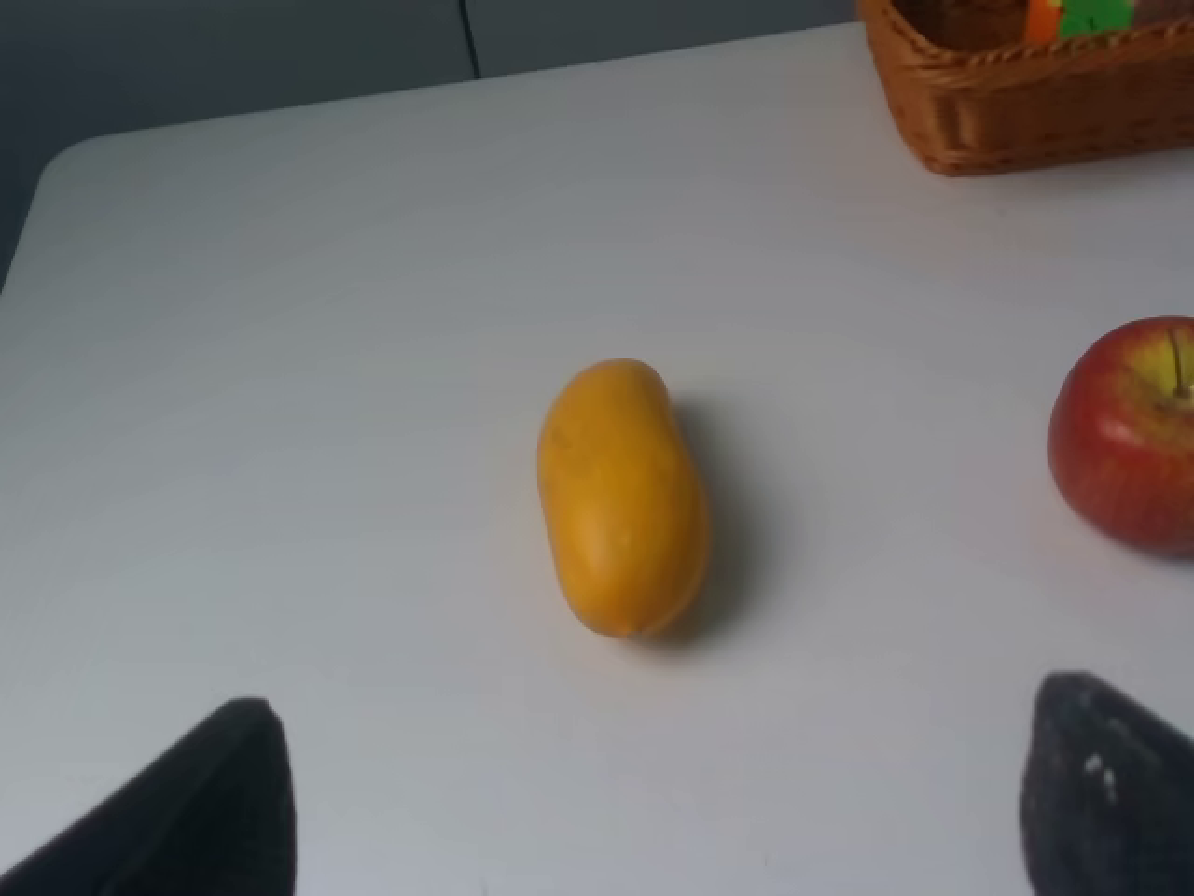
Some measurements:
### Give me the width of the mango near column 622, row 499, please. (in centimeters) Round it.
Around 6 cm

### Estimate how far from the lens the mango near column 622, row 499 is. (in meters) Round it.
Around 0.39 m

